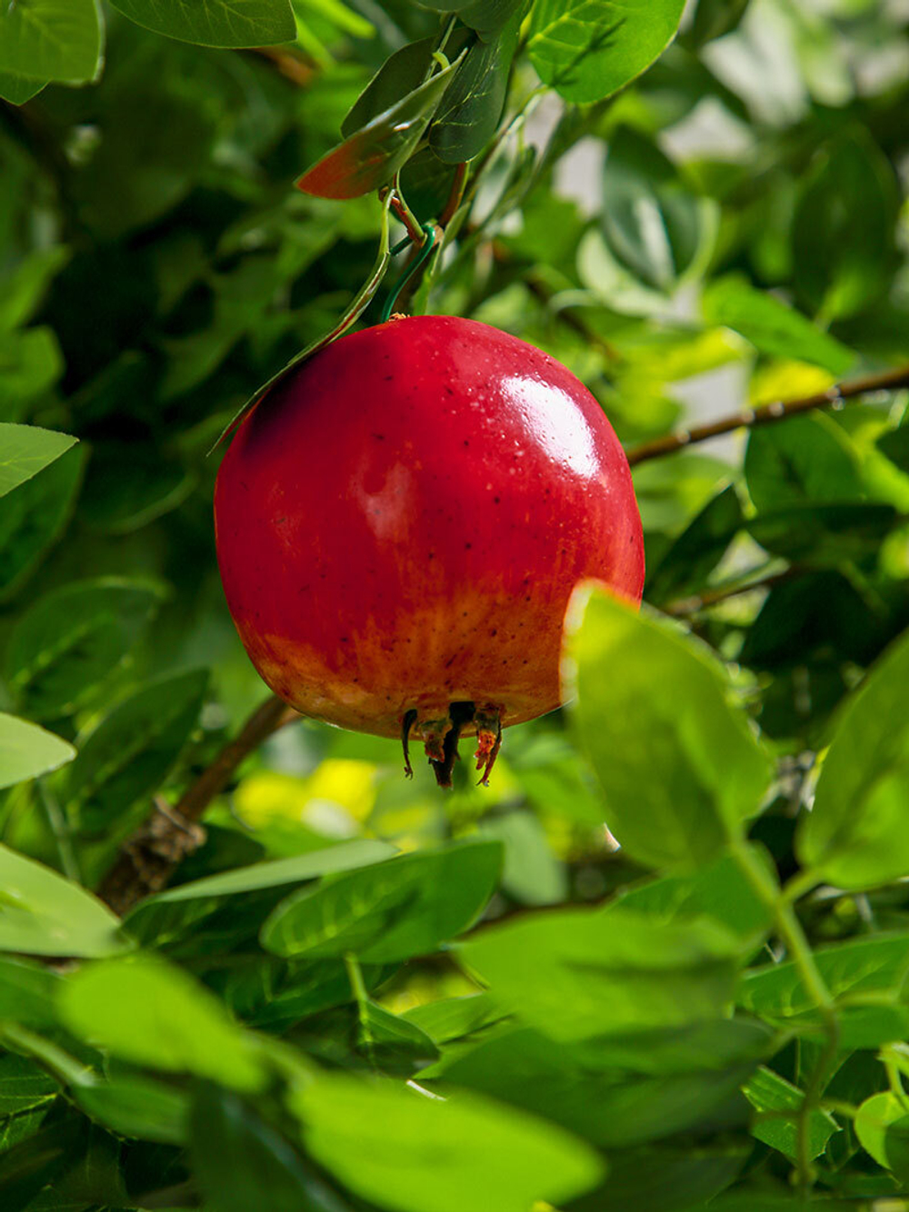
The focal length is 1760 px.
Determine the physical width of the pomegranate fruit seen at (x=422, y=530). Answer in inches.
3.5
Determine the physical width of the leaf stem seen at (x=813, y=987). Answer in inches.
0.1
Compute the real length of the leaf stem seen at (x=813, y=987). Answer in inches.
2.2
